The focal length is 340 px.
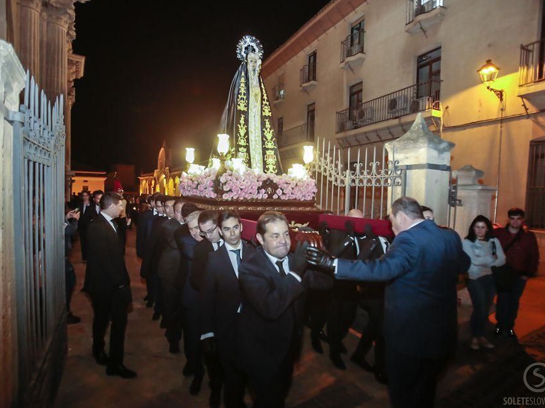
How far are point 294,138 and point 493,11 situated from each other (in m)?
13.6

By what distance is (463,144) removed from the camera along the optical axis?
12375 mm

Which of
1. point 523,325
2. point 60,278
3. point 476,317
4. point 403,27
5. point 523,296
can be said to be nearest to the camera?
point 60,278

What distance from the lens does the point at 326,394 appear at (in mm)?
3451

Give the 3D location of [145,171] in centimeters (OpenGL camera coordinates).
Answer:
(-1863, 473, -4967)

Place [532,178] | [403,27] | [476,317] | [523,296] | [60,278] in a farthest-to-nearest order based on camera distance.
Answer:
[403,27] > [532,178] > [523,296] > [476,317] > [60,278]

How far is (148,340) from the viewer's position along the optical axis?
185 inches

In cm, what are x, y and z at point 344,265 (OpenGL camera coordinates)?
(54, -47, -259)

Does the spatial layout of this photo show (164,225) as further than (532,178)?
No

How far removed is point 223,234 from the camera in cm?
296

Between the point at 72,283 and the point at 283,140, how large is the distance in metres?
20.8

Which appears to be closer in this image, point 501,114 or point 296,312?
point 296,312

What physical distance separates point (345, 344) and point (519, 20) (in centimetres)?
1181

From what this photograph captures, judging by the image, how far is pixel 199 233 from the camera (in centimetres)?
394

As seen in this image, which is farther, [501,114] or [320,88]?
[320,88]

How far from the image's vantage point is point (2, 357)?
1954 millimetres

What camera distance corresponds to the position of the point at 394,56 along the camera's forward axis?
15.7 meters

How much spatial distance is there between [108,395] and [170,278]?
1.49 metres

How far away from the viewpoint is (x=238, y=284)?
2700 mm

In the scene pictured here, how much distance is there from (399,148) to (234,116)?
11.0ft

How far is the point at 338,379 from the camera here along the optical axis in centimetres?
376

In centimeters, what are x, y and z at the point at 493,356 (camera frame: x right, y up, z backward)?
(279, -193, -433)

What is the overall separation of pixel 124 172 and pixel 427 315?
43630 millimetres
